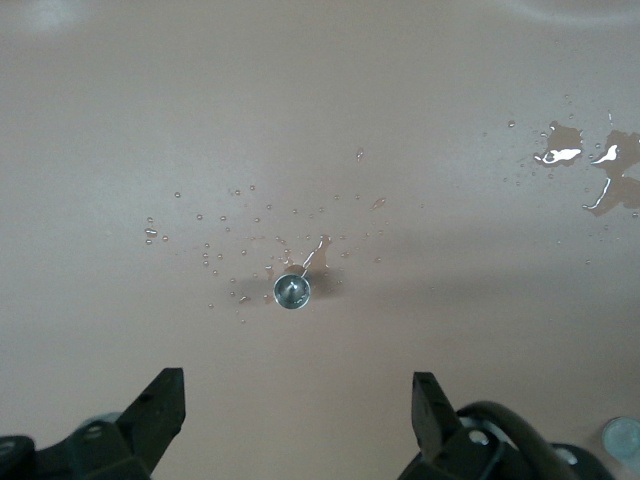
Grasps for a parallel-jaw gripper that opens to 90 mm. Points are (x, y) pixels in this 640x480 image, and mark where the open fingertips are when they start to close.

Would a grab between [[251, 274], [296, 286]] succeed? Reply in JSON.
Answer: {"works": false, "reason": "finger_hits_object"}

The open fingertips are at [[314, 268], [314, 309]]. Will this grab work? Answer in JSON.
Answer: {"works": false, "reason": "slips"}

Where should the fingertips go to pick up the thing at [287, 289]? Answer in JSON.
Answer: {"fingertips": [[269, 284], [314, 296]]}

